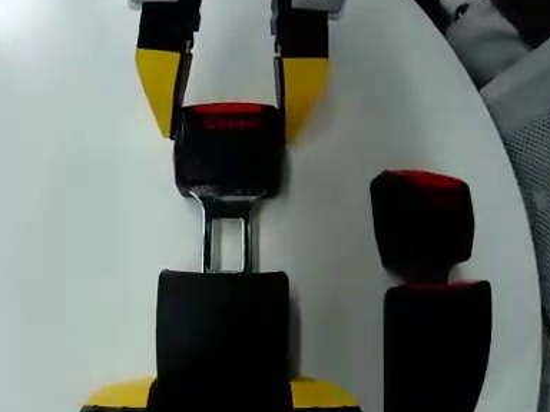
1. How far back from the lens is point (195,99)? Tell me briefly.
Roughly 0.167 meters from the viewpoint.
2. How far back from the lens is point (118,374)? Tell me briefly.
Roughly 0.111 meters from the viewpoint.
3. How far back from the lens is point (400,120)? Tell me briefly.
Roughly 0.178 meters from the viewpoint.
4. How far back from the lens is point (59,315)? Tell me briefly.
Roughly 0.116 meters from the viewpoint.
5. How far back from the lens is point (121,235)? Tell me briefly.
Roughly 0.135 meters from the viewpoint.
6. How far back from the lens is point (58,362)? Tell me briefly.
Roughly 0.107 meters from the viewpoint.
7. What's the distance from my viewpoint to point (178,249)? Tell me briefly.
Estimated at 0.135 meters.
